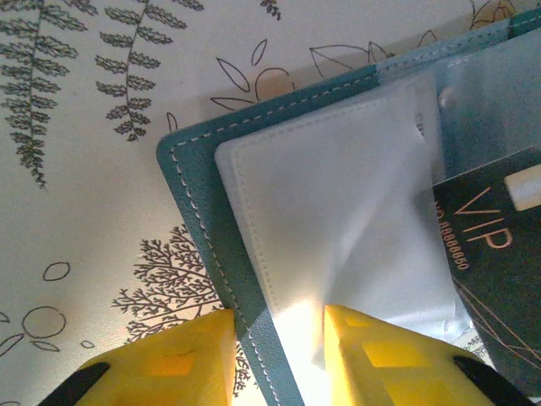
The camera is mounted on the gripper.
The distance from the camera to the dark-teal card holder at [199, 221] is 7.9cm.
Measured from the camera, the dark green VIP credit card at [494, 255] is 8.8cm away.
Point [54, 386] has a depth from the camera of 8.5cm.
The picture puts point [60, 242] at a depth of 7.7cm.
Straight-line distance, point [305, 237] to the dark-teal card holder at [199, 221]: 2.6cm.
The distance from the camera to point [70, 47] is 6.9cm.
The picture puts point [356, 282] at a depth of 9.1cm.
